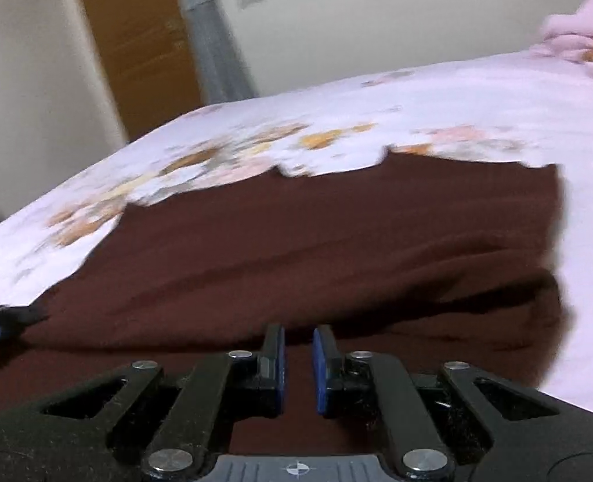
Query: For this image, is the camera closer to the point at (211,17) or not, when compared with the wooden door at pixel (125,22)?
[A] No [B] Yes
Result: B
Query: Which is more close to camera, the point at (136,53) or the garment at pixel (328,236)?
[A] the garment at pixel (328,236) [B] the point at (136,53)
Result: A
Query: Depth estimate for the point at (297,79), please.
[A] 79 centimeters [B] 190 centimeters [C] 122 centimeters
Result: B
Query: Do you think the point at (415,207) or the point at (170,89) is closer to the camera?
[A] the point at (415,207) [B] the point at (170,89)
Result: A
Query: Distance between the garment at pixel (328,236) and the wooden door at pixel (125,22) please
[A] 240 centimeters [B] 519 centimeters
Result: A
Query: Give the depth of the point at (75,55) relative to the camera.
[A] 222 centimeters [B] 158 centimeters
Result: A
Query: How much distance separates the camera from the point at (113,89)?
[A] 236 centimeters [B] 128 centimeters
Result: A
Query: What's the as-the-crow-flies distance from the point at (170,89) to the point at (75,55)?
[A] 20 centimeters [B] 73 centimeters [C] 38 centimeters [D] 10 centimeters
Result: B
